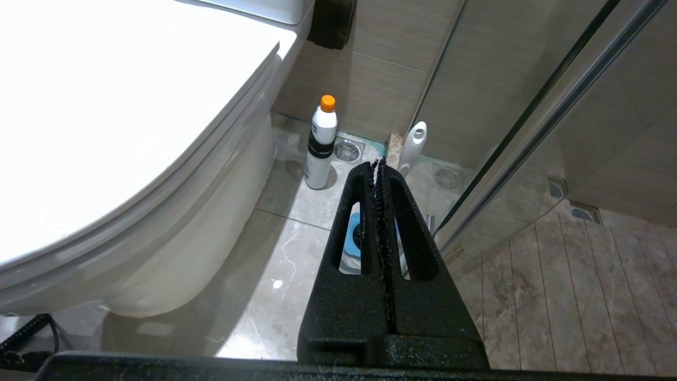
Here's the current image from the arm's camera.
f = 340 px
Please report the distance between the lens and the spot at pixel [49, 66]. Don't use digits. Forty-one centimetres
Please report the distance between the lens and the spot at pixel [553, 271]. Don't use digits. Ninety-two centimetres
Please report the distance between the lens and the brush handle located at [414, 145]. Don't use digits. Forty-eight centimetres
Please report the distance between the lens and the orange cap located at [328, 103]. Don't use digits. Seventy-four centimetres
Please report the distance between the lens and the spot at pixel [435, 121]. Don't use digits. Ninety-five centimetres
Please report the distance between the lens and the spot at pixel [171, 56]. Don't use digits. Forty-six centimetres
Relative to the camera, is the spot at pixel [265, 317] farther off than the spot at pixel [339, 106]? No
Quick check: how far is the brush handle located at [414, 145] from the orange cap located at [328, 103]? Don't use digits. Thirty-two centimetres
